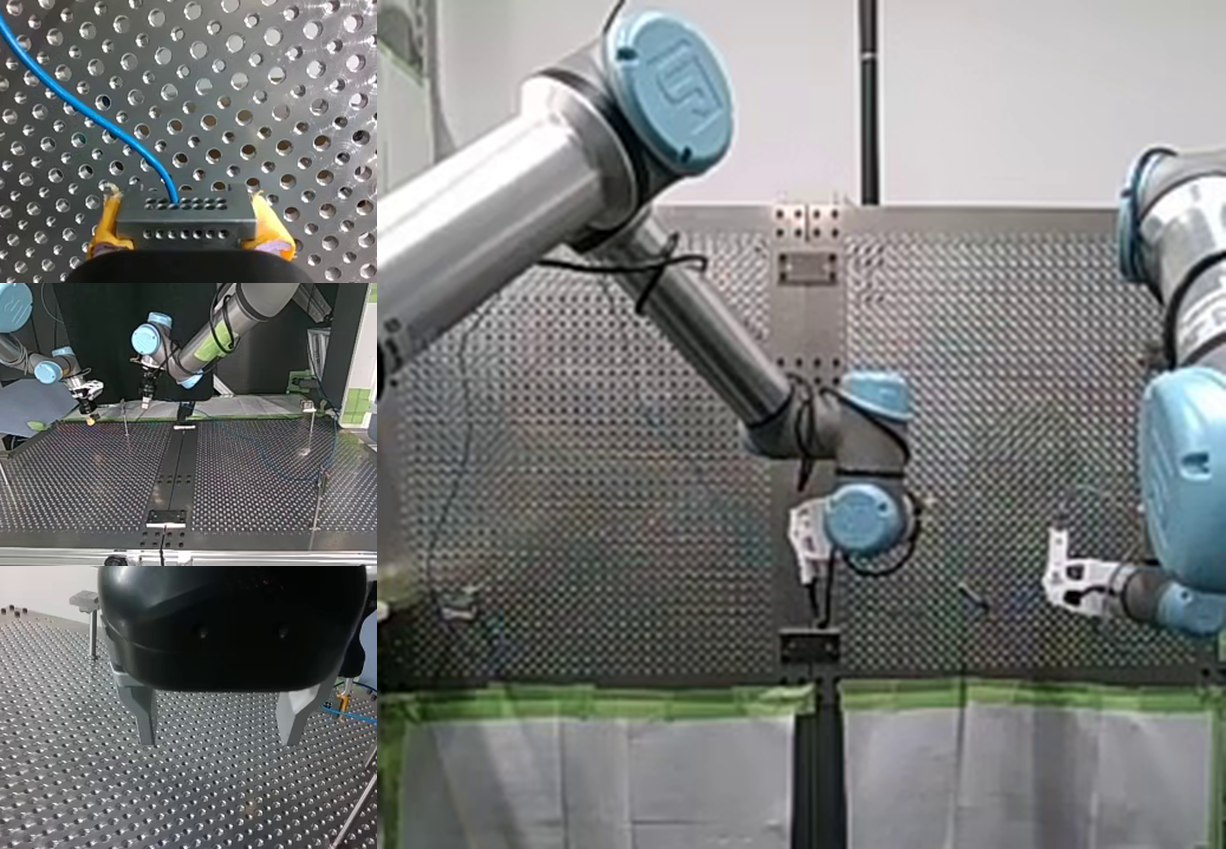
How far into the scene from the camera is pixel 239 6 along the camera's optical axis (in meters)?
0.207

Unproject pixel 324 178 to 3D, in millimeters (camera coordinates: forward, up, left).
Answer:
(222, -21, -77)

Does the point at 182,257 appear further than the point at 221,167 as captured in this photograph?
No

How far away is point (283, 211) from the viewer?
226 millimetres

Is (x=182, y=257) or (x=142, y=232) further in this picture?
(x=142, y=232)

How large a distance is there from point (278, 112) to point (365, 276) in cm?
11.2

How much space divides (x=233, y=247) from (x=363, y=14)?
0.147 m

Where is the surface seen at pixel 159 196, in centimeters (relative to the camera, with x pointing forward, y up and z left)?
(12.8, -1.9, 1.0)

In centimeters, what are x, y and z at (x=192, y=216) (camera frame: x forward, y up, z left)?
(12.0, -2.3, -0.1)

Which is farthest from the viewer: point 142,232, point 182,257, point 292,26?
point 292,26

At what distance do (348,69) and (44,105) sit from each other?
0.568 ft

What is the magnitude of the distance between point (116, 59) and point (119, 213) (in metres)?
0.122

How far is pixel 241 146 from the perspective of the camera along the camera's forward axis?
221 millimetres

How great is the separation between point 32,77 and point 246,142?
13.2 cm

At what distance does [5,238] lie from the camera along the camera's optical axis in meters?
0.253

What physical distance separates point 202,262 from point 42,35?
185 mm

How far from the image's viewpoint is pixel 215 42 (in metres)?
0.212

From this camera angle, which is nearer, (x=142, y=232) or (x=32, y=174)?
(x=142, y=232)

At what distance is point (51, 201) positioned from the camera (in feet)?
0.798

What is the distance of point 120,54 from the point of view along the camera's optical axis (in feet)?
0.718

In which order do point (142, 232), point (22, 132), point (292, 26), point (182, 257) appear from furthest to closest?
point (22, 132) → point (292, 26) → point (142, 232) → point (182, 257)

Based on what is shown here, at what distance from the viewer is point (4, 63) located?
0.228 meters

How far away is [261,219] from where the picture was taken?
126 mm
